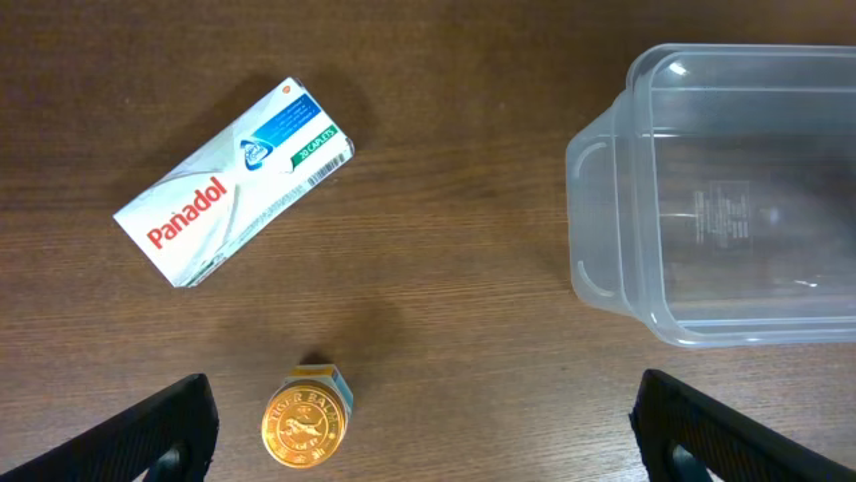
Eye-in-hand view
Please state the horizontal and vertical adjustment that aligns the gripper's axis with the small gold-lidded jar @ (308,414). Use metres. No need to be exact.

In the gripper's frame, pointing the fingers straight at the small gold-lidded jar @ (308,414) calls for a shift of 0.06 m to the left and 0.09 m down.

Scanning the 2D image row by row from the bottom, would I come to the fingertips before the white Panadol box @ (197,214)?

Yes.

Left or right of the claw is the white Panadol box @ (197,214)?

For the white Panadol box @ (197,214), it's left.

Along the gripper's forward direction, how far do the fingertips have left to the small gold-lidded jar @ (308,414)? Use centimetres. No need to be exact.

8 cm from the fingertips.

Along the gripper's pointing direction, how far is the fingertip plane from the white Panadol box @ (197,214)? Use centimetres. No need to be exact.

14 cm ahead.

